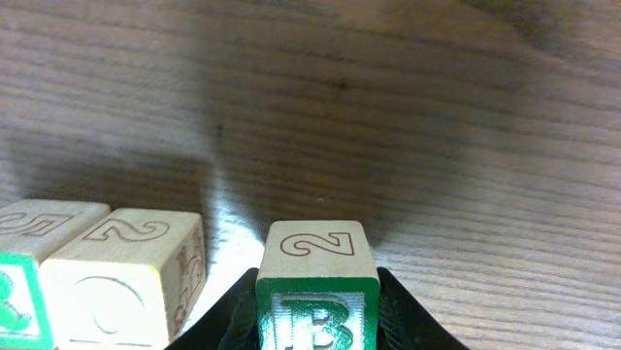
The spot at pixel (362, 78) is 0.000 m above the tabletop.
